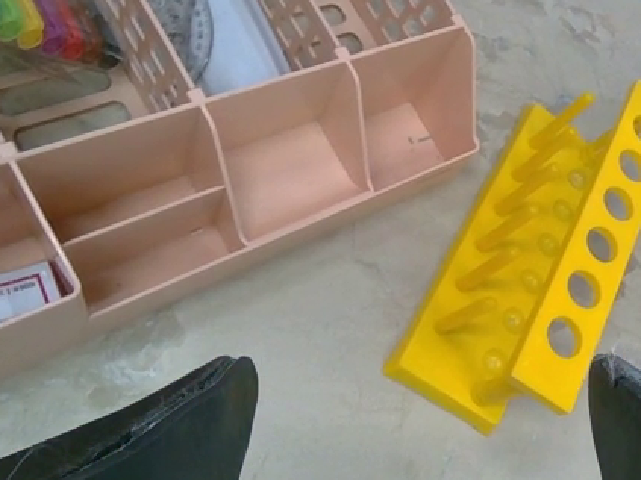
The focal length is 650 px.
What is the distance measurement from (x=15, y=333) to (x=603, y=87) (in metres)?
0.449

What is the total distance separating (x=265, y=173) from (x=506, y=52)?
23.5 centimetres

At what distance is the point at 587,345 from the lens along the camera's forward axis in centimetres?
31.8

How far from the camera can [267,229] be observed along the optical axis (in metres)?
0.370

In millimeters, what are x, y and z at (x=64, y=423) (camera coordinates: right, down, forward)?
(-121, 89, 341)

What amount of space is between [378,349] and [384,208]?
0.090 meters

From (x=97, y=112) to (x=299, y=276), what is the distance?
0.472 ft

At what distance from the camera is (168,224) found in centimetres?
34.7

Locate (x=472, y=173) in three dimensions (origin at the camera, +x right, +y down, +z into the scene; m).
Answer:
(0.107, -0.047, 0.448)

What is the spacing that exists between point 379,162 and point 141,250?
0.518 ft

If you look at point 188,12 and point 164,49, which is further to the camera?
point 188,12

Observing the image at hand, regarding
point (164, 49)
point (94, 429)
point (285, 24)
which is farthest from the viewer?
point (285, 24)

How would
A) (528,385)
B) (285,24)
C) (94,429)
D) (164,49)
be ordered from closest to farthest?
1. (94,429)
2. (528,385)
3. (164,49)
4. (285,24)

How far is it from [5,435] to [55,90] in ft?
0.601

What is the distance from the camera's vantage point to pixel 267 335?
378mm

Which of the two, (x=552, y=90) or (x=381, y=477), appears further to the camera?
(x=552, y=90)

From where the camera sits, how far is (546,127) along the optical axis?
0.431 meters

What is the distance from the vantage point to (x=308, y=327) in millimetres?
385

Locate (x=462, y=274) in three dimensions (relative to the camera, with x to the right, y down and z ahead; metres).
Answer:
(0.090, 0.022, 0.403)

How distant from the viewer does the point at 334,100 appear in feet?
1.219

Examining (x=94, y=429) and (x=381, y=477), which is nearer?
(x=94, y=429)

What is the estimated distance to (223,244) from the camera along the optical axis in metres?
0.376

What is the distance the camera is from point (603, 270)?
13.31 inches
